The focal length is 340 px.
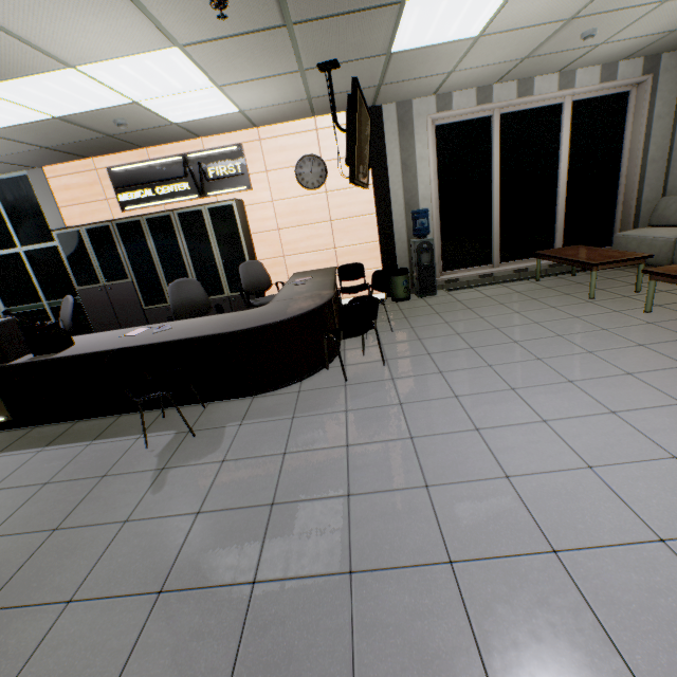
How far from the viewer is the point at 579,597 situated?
1450mm

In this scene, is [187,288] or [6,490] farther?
[187,288]

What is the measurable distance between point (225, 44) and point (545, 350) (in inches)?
170

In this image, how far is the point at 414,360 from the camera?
390cm

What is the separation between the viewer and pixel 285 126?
5.81 metres

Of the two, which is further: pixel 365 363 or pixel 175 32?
pixel 365 363

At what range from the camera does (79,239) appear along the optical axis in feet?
19.5

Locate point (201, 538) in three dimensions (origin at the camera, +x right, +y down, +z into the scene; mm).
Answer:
(-823, 1204, 2033)

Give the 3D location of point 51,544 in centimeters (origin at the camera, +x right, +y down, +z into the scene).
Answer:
(-185, 132, 218)

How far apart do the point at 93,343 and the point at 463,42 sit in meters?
5.39

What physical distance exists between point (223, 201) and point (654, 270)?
607 cm

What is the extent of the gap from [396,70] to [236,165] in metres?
3.05

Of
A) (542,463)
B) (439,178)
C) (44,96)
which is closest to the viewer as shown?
(542,463)

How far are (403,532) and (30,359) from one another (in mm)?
4062

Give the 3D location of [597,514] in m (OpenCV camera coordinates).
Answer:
(1.37, 0.93, 1.79)

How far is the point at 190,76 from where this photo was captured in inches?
141

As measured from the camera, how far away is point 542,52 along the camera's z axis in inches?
178

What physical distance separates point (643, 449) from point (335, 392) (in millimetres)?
2366

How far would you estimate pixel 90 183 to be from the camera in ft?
20.1

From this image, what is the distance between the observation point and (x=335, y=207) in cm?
625

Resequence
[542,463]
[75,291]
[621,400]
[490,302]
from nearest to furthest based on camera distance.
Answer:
1. [542,463]
2. [621,400]
3. [490,302]
4. [75,291]

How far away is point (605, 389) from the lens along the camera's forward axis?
9.19ft

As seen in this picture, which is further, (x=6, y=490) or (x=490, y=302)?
(x=490, y=302)
